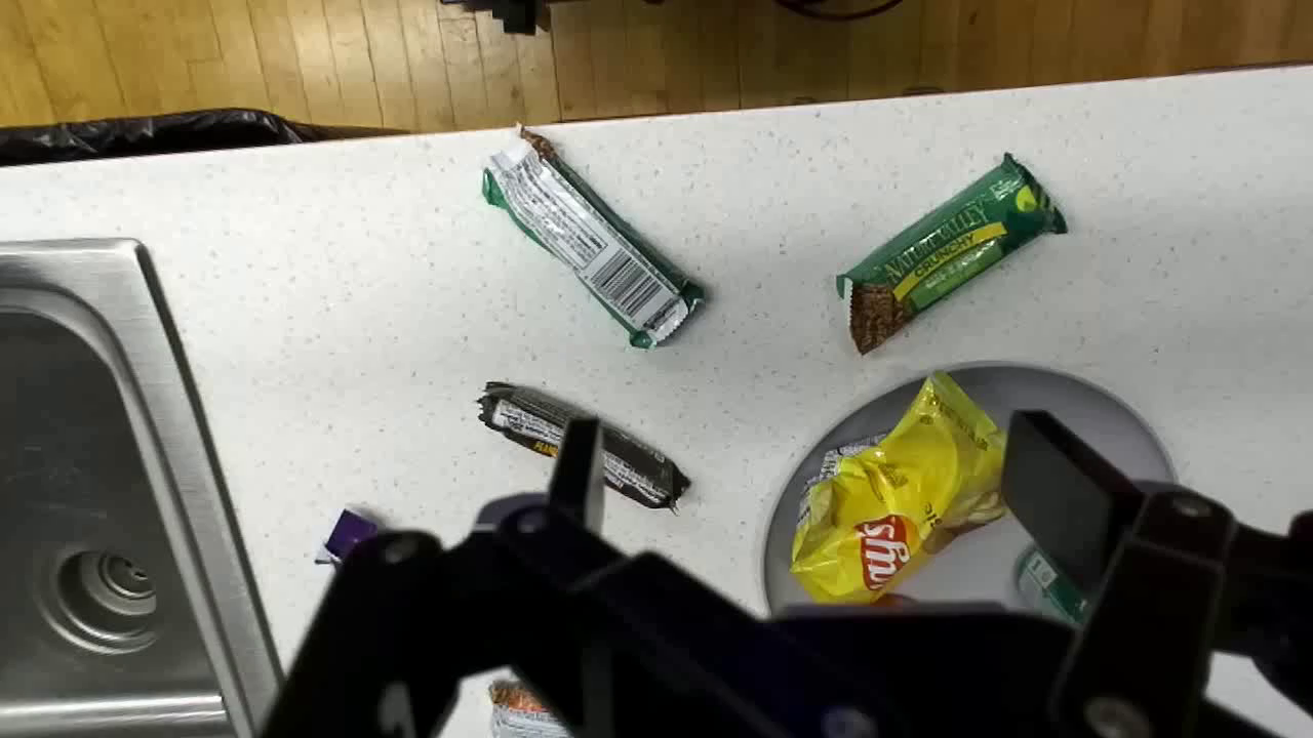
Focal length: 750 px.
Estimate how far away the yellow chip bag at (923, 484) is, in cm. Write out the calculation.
True size ≈ 14.9 cm
Opposite edges: (808, 592), (992, 421)
Size in the image = √((992 - 808)² + (592 - 421)²) = 251 px
Depth = focal length × true size / size in the image = 750 × 14.9 / 251 = 44.5 cm
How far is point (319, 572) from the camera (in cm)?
49.1
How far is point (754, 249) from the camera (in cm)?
42.3
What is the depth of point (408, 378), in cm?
44.6
